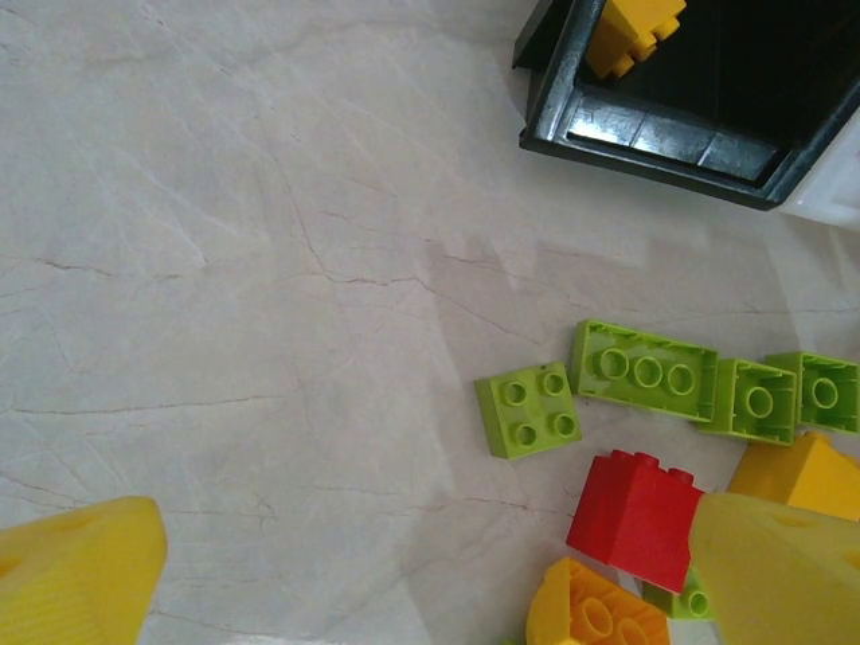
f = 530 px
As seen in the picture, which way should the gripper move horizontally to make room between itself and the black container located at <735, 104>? Left.
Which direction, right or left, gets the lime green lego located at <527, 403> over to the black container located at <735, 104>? Right.
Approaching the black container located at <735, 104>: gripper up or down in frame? Up.
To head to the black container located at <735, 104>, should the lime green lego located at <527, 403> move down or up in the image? Up.
